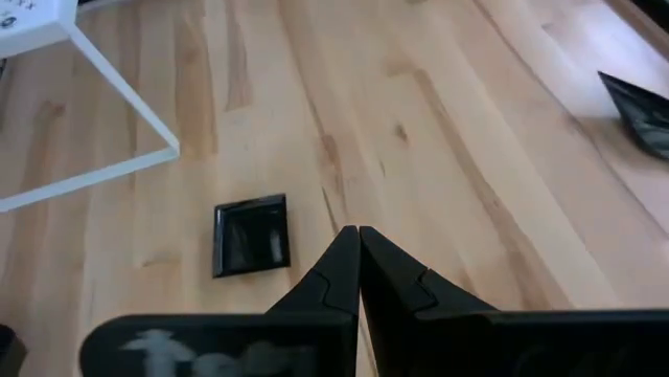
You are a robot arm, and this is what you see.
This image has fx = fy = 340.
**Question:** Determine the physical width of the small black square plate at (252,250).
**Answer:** The small black square plate at (252,250): about 6.0 centimeters.

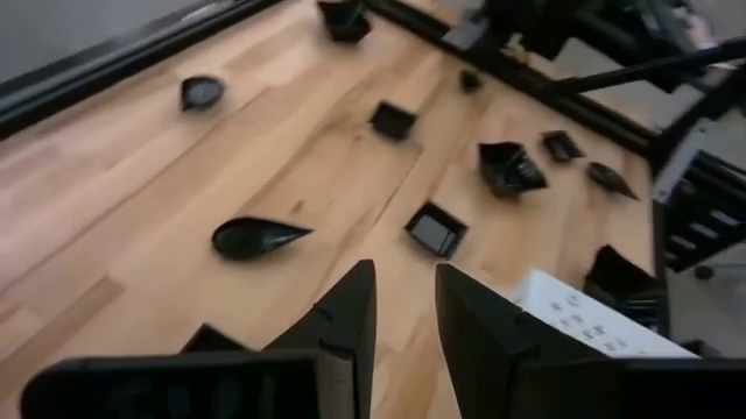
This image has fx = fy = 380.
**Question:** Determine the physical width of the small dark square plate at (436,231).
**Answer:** The small dark square plate at (436,231): about 6.1 centimeters.

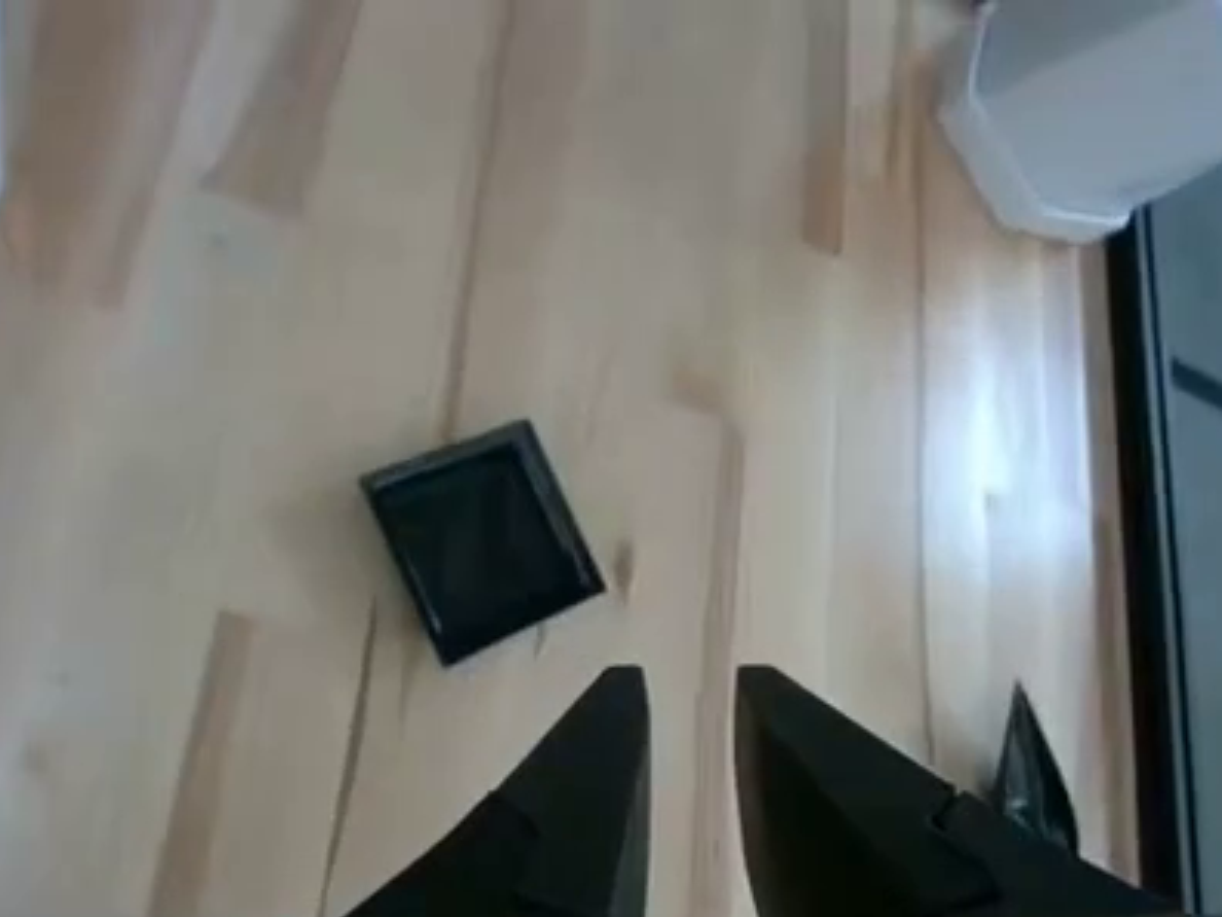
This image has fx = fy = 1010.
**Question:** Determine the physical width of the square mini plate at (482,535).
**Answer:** The square mini plate at (482,535): about 5.7 centimeters.

